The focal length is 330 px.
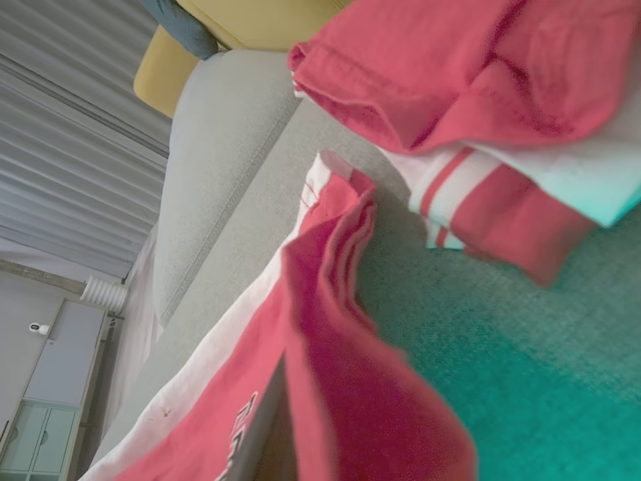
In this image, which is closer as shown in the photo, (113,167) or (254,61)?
(254,61)

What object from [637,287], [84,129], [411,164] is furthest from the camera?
[84,129]

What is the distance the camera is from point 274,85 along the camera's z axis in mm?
540

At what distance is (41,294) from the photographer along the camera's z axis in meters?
2.965

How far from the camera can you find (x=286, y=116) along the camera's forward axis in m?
0.495

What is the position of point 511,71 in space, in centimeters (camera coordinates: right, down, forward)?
(5.0, -4.5, 8.8)

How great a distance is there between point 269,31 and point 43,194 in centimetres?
366.0

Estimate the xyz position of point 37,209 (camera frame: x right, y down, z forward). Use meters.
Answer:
(-2.798, -0.306, 3.280)

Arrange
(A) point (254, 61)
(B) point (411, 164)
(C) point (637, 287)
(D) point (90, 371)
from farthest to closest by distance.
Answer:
(D) point (90, 371) → (A) point (254, 61) → (B) point (411, 164) → (C) point (637, 287)

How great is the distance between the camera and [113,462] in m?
0.182

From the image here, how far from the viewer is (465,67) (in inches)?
3.64

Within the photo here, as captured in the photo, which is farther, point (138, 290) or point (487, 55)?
point (138, 290)

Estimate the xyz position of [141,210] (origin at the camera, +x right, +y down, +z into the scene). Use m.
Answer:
(-1.923, -0.323, 3.619)

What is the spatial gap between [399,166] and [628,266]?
7.7cm

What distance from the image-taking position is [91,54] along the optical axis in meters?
2.917

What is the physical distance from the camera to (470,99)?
0.290ft

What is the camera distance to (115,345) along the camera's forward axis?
2794mm

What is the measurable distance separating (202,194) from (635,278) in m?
0.580

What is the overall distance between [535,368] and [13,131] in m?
4.107

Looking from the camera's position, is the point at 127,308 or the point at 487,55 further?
the point at 127,308

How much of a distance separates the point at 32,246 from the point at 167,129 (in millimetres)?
1872

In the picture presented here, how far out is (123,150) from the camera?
129.88 inches

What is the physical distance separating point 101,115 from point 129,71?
487 millimetres
